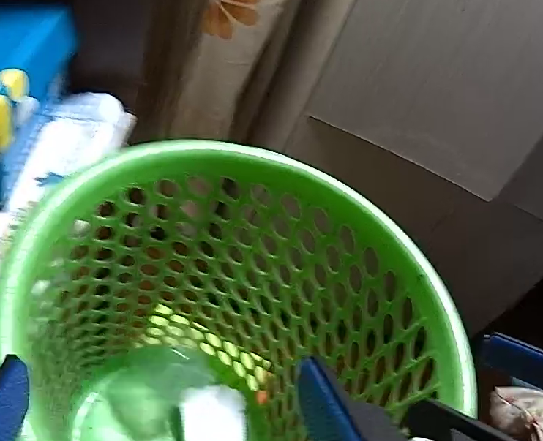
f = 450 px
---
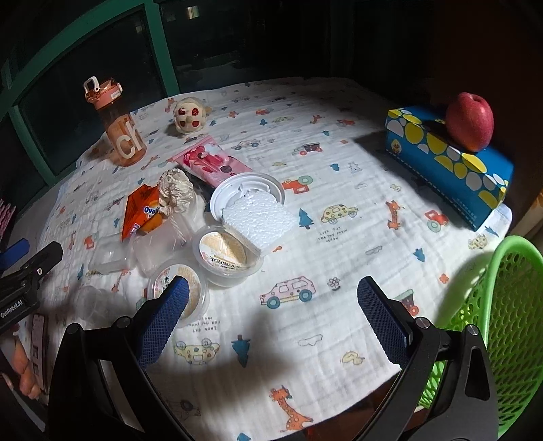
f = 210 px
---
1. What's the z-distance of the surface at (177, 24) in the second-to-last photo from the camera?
357 millimetres
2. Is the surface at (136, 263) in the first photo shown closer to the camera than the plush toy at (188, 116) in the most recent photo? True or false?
True
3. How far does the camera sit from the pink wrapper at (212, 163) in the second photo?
316 millimetres
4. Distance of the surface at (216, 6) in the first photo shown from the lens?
606 millimetres
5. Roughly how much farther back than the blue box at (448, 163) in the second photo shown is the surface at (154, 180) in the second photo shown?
137 millimetres
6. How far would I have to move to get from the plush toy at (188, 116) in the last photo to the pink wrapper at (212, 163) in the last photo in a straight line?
182 millimetres
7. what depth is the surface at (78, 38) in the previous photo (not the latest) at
323 millimetres
